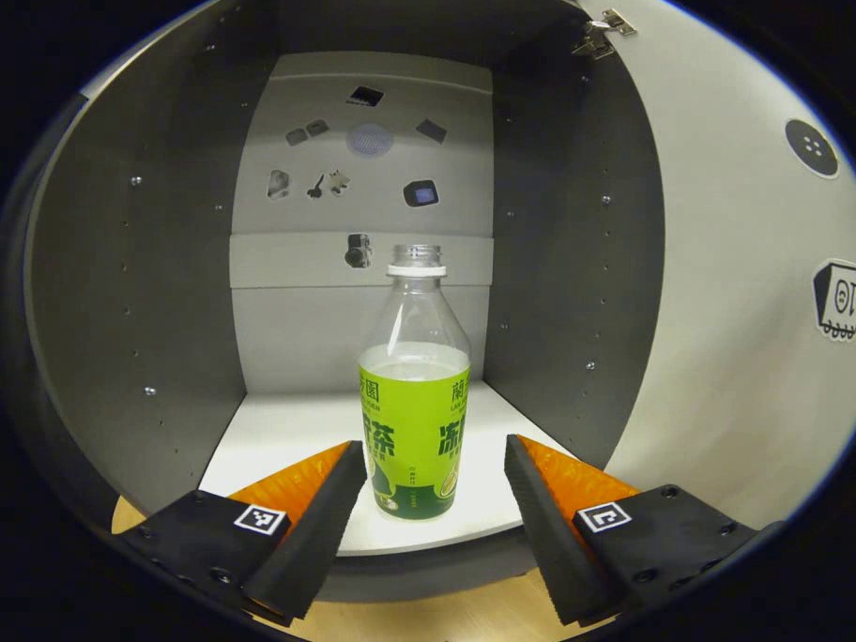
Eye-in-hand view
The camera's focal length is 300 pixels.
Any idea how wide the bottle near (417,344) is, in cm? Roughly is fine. 5 centimetres
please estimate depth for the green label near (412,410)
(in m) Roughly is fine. 0.14 metres
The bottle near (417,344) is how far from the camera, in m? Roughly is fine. 0.15 metres
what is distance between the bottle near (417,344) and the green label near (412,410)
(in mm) 38 millimetres
